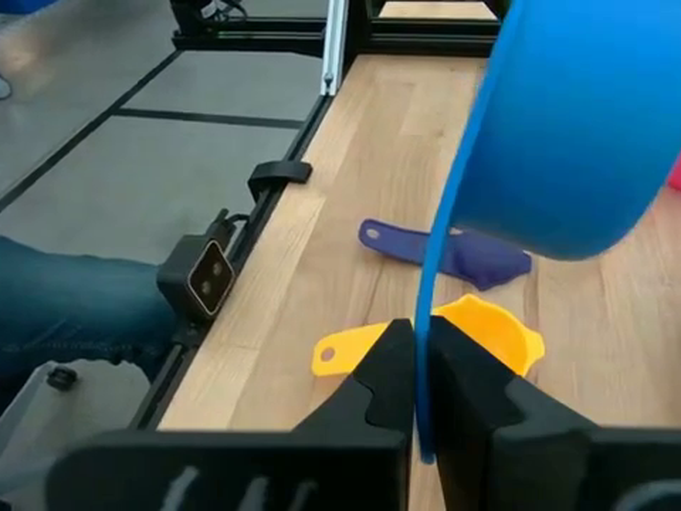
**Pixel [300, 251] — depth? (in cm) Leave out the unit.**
38.4

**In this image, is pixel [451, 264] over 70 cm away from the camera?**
nope

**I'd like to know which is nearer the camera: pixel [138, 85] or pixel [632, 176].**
pixel [632, 176]

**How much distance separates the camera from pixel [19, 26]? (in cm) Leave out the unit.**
323.9

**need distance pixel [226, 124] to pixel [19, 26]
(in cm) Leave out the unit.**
220.2

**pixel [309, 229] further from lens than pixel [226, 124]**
nope

